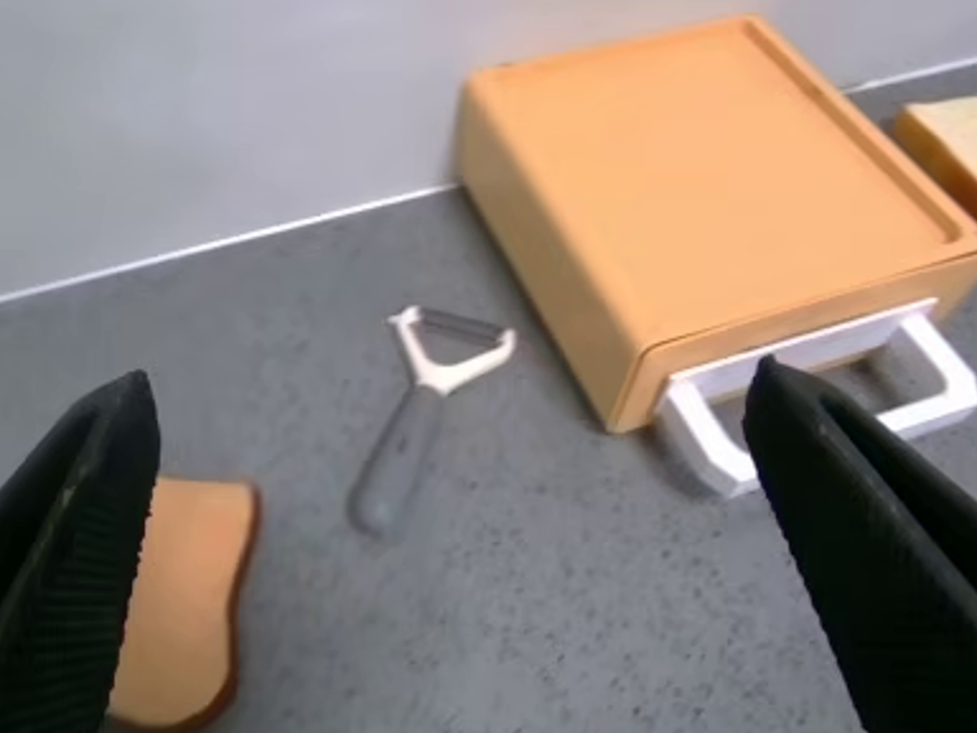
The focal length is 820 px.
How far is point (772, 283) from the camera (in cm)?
38.2
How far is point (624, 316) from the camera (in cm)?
36.8
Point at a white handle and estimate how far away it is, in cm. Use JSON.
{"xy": [896, 332], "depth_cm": 41.1}
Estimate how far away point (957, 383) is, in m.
0.388
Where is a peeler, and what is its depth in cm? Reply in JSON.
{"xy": [393, 469], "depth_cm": 39.4}
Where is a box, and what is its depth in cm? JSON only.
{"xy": [716, 217], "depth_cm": 40.8}
